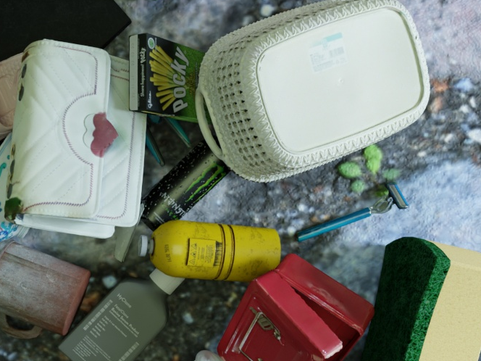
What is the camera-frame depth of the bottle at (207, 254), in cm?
80.2
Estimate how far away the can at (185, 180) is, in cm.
82.6
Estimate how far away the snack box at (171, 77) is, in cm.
77.5
